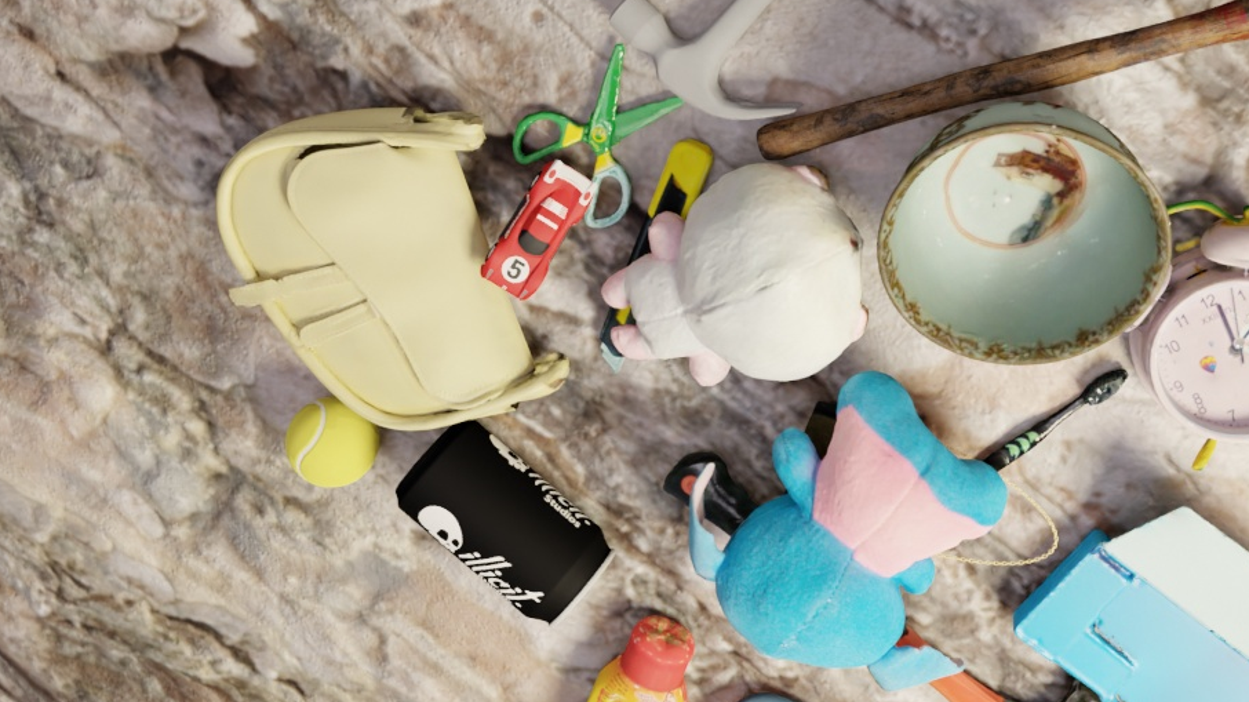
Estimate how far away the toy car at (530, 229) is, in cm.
82.6
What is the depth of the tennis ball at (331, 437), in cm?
91.6
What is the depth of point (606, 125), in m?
0.830
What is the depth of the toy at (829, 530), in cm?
80.5
